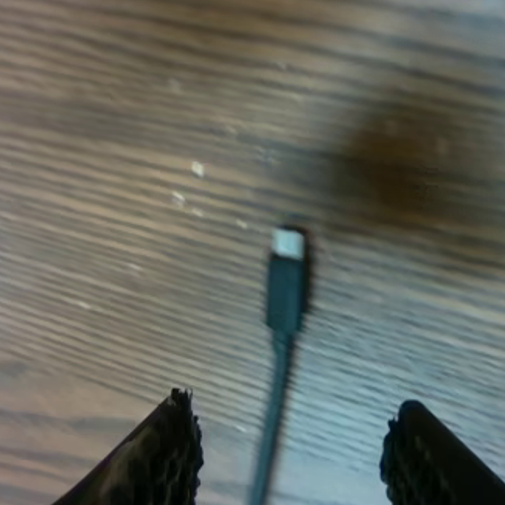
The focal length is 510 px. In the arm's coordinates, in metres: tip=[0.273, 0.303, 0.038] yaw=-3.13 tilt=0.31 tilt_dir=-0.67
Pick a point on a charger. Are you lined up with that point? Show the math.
Charger: at (280, 348)
Going straight down, the gripper lands at: (346, 329)
Gap right in the image ≈ -0.018 m
Gap up in the image ≈ -0.007 m
Image right, in the arm's axes = (cos(yaw), sin(yaw)) = (cos(-3.13), sin(-3.13)) = (-1.000, -0.012)
Image up, in the arm's axes = (-sin(yaw), cos(yaw)) = (0.012, -1.000)
Move = gap right × image right + gap up × image up = -0.018 × (-1.000, -0.012) + (-0.007) × (0.012, -1.000) = (0.018, 0.007) m
Goal = tip + move = (0.273, 0.303) + (0.018, 0.007) = (0.291, 0.310) m
Length of the move = √(0.018² + 0.007²) = 0.019 m
Lined up (within 0.02 m)? 0.019 < 0.02, so yes
